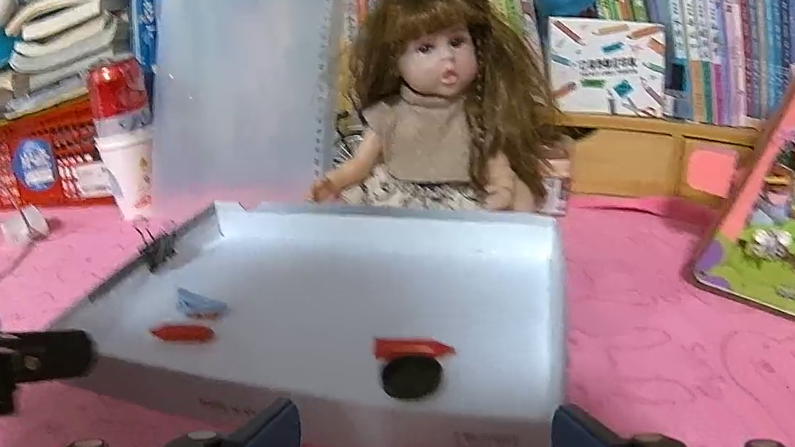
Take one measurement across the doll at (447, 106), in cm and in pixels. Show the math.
Real span ≈ 19.1 cm
Edge pixels: (353, 82), (556, 134)
Span in the image = √((556 - 353)² + (134 - 82)²) = 210 px
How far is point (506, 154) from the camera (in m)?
0.443
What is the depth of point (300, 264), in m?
0.399
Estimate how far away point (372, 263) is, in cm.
39.6
